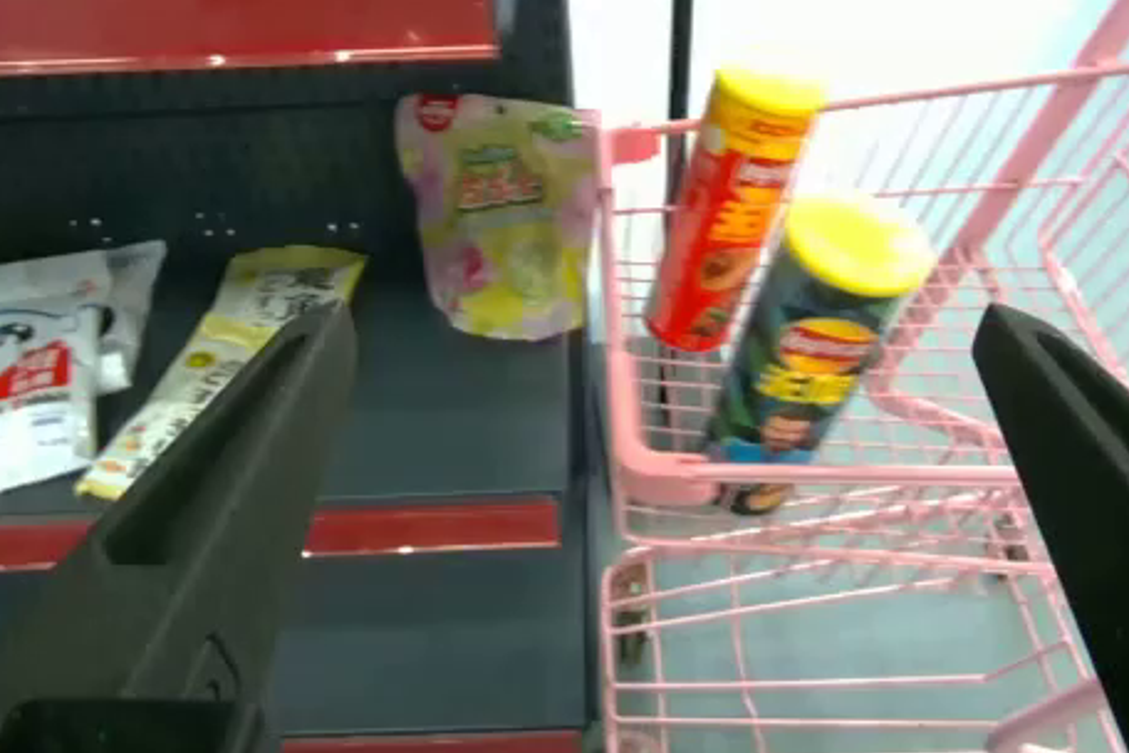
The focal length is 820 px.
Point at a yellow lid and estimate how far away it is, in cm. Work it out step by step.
Position in the image: (768, 92)
Edges: (717, 84), (822, 102)
Size in the image = √((822 − 717)² + (102 − 84)²) = 107 px
Actual size ≈ 5.9 cm
Distance from the camera = focal length × actual size ÷ size in the image = 820 × 5.9 ÷ 107 = 45.2 cm
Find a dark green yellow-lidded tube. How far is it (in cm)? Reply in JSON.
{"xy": [808, 357], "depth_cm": 39.3}
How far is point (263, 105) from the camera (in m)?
0.687
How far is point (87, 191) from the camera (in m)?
0.746
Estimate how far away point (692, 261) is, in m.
0.535
